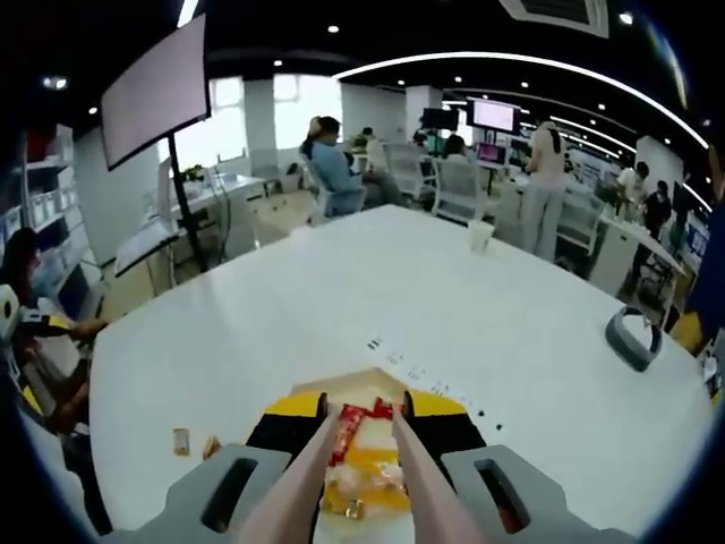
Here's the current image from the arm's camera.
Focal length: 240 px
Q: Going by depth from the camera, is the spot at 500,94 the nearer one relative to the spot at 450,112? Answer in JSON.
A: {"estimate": false}
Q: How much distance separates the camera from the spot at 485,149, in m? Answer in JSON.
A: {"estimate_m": 2.1}
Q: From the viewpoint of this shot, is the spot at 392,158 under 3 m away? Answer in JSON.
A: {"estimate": true}
